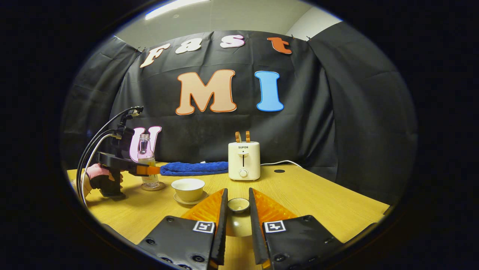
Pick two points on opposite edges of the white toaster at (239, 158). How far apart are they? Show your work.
Real span: about 12.5 cm
Edge pixels: (228, 158), (259, 158)
Apparent span = 259 - 228 = 31 px
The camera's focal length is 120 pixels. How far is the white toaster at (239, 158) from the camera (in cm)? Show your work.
Depth = focal length * real span / apparent span = 120 * 12.5 / 31 = 48.4 cm
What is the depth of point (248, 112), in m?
0.701
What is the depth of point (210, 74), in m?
0.693
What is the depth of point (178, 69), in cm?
68.6
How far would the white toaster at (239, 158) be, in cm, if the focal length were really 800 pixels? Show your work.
Depth = focal length * real span / apparent span = 800 * 12.5 / 31 = 322.6 cm
